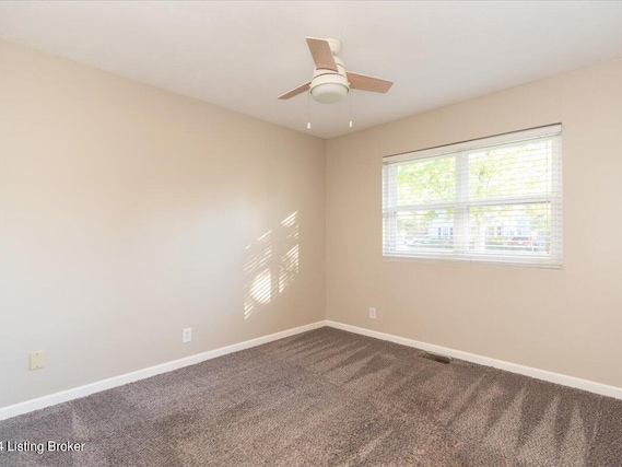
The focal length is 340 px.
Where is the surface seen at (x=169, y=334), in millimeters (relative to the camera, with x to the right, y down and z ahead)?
(-1256, 897, 3059)

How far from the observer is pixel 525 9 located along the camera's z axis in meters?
1.97

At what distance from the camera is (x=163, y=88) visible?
299cm

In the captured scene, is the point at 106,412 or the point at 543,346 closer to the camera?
the point at 106,412

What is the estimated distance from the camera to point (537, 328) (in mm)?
2847

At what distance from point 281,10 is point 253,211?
2.07m

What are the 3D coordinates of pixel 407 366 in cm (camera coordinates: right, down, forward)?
(87, 121, 310)

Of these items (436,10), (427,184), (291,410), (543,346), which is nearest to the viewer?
(436,10)

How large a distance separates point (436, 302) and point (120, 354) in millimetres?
2916

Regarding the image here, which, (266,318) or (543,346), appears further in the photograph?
(266,318)

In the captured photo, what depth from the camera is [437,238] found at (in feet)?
11.5

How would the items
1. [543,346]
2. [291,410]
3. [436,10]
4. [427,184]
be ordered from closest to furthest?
1. [436,10]
2. [291,410]
3. [543,346]
4. [427,184]

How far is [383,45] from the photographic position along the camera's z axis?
2.33m

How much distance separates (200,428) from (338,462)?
892 millimetres

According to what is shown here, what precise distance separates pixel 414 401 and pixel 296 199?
254cm

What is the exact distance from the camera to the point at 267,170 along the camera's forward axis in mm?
3858

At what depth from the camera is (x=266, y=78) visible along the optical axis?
2795 millimetres

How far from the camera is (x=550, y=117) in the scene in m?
2.77

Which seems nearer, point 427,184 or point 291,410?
point 291,410

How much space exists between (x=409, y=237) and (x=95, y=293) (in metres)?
2.97

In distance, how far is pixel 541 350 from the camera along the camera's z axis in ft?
9.26

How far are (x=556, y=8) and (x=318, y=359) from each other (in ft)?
10.3

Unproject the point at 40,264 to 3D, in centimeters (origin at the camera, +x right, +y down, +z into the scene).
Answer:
(-188, 21, 240)
